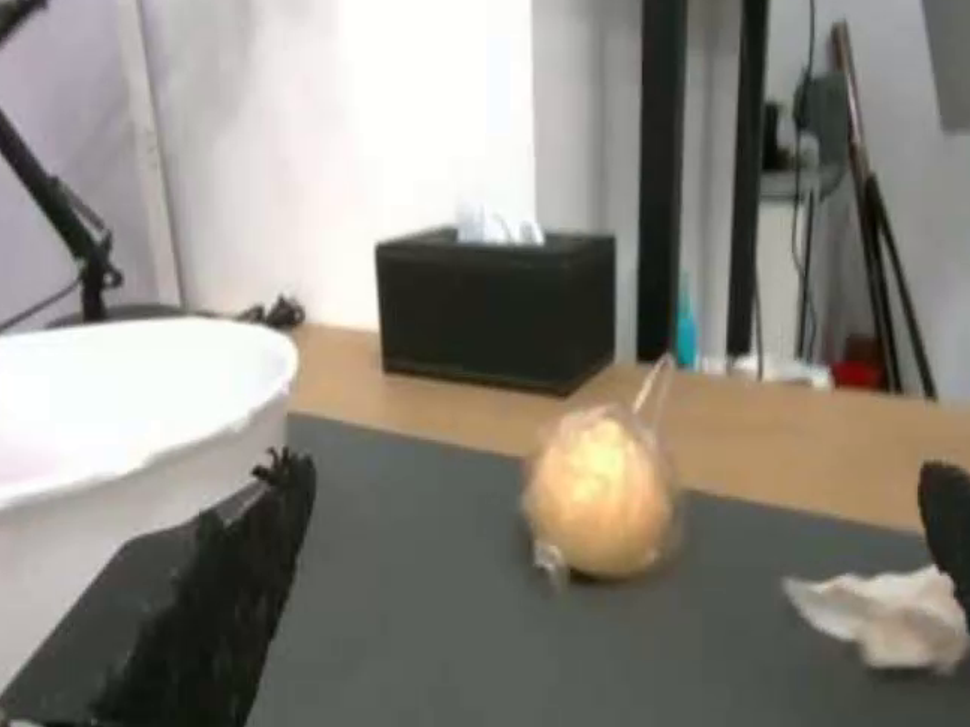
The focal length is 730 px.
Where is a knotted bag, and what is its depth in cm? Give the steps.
Location: (601, 495)
Edges: (528, 473), (674, 468)
Size in pixels = sqrt((674 - 528)**2 + (473 - 468)**2) = 146 px
Real size ~ 8.0 cm
Distance = focal length * real size / size in pixels = 730 * 8.0 / 146 = 40.0 cm
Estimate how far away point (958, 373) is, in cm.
254.2
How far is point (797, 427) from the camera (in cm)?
58.1
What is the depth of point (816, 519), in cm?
44.4
